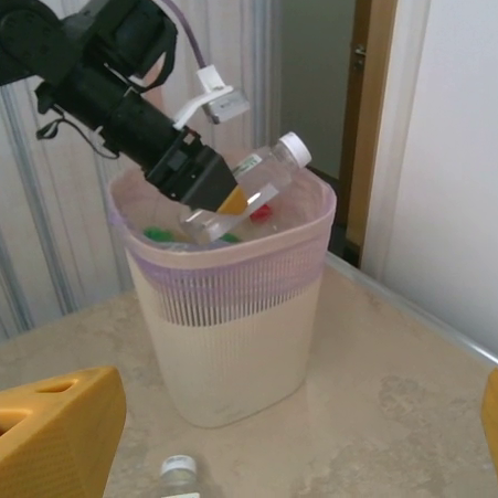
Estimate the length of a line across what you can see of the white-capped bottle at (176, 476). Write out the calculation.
True size ≈ 4.0 cm
Edges: (160, 476), (195, 476)
Size in pixels = 195 - 160 = 35 px
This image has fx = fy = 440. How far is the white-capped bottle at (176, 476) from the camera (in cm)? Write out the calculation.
Depth = focal length · true size / size in pixels = 440 · 4.0 / 35 = 50.3 cm
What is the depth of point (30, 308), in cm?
78.0
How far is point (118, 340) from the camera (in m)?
0.715
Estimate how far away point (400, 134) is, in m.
0.807
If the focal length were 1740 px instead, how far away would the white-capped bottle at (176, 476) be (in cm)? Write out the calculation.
Depth = focal length · true size / size in pixels = 1740 · 4.0 / 35 = 198.9 cm
